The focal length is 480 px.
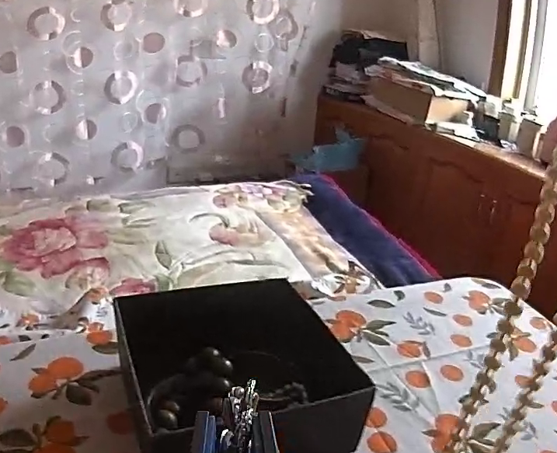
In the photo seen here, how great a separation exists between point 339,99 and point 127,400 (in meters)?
2.15

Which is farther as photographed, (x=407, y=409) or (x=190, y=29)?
(x=190, y=29)

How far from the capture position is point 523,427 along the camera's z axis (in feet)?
1.00

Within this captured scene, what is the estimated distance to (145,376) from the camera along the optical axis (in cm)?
29.9

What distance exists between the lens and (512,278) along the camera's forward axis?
146.0 centimetres

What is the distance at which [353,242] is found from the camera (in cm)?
126.6

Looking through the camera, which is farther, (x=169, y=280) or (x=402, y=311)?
(x=169, y=280)

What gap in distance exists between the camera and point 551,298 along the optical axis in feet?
4.35

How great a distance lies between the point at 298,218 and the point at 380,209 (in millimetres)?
776

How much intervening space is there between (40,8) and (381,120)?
1500mm

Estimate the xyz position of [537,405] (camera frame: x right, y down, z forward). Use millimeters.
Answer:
(216, 135, 330)

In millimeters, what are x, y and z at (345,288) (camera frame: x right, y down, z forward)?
(134, 121, 942)

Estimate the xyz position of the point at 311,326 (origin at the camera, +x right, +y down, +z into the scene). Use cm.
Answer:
(2.3, 6.6, 31.4)

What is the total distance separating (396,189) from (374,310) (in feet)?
5.21

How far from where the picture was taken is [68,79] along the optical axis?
182.8cm

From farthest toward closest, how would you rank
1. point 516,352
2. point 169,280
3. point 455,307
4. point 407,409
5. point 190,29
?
point 190,29 → point 169,280 → point 455,307 → point 516,352 → point 407,409

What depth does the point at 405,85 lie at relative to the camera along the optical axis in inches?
72.22

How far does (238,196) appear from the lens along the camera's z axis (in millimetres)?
1445

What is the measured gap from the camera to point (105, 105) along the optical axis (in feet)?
6.39

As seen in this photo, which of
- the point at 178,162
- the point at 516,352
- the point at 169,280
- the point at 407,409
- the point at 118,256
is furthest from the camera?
the point at 178,162

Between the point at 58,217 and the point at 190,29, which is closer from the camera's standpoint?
the point at 58,217

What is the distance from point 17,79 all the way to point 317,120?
4.726 feet

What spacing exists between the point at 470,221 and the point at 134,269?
117.7 cm
